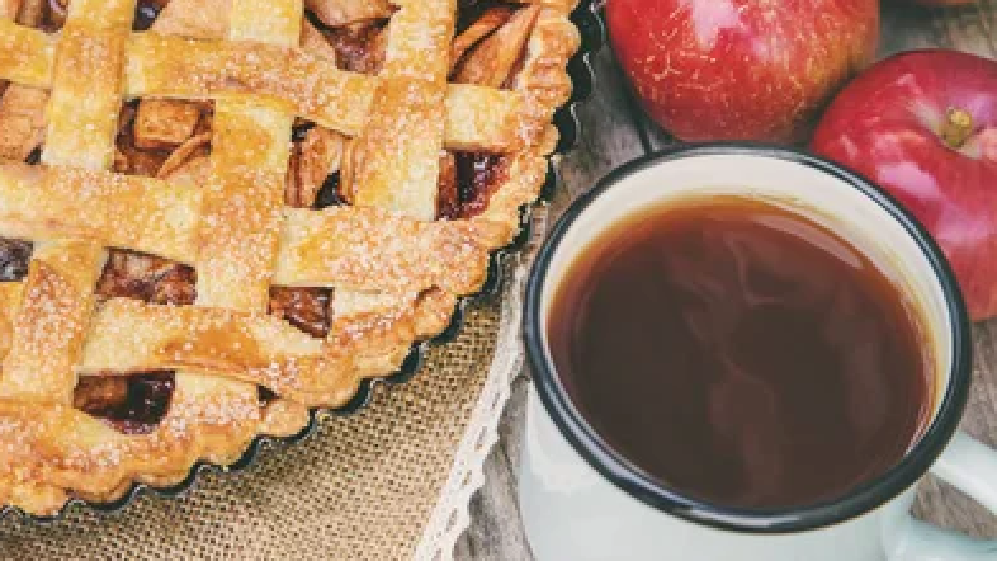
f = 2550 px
The breadth of the dark mug rim located at [706, 508] is about 8.5 centimeters.
Between the dark mug rim located at [706, 508] and the red apple located at [929, 153], the distance is 13.3 centimeters.
From the camera's viewpoint, the closer of the dark mug rim located at [706, 508] and the red apple located at [929, 153] is the dark mug rim.
